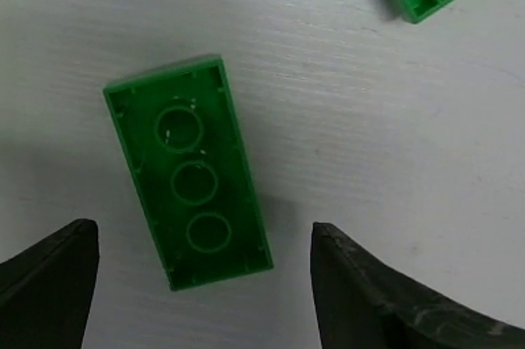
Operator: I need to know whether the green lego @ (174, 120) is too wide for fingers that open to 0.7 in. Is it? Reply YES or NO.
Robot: YES
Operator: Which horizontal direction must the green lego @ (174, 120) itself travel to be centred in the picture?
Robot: right
